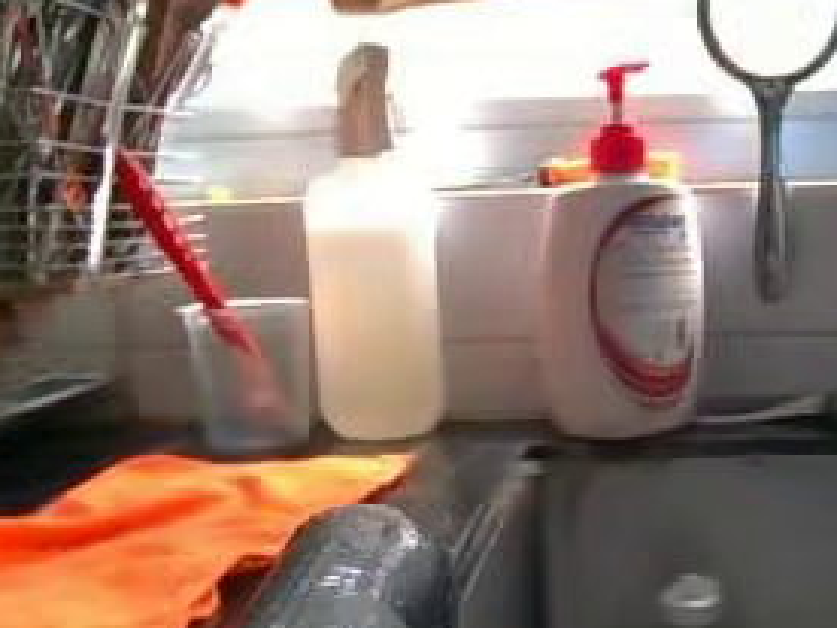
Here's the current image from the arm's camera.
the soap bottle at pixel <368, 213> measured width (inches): 2.7
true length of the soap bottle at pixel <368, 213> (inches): 7.9
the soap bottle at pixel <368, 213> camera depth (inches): 25.1
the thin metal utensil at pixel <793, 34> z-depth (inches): 25.6
